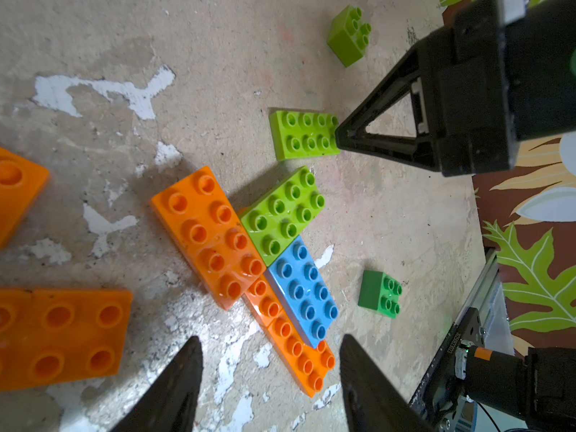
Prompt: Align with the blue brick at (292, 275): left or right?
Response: right

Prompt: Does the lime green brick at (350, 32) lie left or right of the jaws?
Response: right

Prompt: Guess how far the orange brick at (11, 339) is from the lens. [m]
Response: 0.084 metres

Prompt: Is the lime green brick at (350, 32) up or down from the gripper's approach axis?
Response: up

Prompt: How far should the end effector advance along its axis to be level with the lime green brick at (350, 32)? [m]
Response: 0.191 metres

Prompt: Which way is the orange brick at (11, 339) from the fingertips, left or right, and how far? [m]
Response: left: 0.091 metres

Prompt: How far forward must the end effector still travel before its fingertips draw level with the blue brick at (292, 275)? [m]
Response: 0.055 metres

